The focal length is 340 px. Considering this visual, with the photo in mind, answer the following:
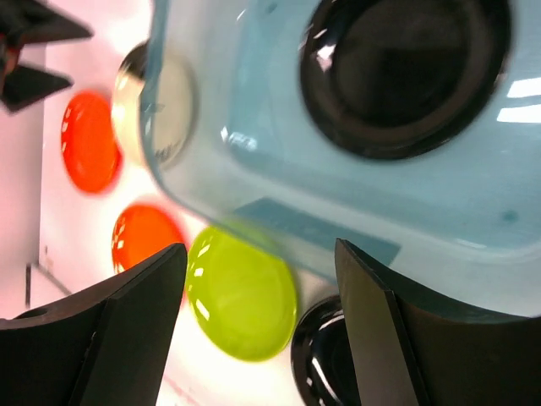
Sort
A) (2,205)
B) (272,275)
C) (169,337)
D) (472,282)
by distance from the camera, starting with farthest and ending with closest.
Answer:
(2,205), (272,275), (472,282), (169,337)

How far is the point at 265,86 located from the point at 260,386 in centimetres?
31.8

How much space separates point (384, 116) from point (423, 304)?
20.7 centimetres

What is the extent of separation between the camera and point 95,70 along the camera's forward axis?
1.583 ft

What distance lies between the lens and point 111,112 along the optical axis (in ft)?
1.494

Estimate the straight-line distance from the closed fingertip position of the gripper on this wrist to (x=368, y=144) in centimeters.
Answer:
16.1

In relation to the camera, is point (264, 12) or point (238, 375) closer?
point (264, 12)

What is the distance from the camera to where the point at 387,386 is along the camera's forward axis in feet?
0.274

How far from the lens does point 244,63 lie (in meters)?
0.333

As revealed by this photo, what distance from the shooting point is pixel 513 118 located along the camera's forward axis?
0.218 meters

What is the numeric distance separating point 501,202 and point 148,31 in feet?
1.387

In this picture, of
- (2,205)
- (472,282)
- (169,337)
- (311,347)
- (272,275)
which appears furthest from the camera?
(2,205)

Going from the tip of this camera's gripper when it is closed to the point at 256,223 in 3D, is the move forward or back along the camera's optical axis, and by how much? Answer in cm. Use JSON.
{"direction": "forward", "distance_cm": 10.7}

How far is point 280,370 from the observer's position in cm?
34.8

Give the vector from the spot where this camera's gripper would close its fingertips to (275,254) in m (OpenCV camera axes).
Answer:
(0.008, 0.016, 0.091)

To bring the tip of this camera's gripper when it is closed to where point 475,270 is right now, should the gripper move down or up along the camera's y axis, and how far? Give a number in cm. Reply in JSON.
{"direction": "down", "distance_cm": 2.8}

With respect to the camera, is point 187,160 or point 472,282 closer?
point 472,282

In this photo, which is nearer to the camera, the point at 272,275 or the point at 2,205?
the point at 272,275

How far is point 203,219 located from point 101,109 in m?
0.240

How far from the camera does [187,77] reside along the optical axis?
0.370 m

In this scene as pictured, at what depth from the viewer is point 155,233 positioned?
43.1cm

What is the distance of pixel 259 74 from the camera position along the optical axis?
0.324 metres

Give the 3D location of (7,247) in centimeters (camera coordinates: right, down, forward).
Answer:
(-51.3, 8.1, 63.9)

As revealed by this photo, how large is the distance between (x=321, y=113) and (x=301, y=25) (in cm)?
8.3

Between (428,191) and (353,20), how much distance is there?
146 mm

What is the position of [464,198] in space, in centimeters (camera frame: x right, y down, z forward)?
(13.8, -0.5, 23.8)

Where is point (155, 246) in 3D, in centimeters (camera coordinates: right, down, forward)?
(-15.3, 5.4, 43.6)
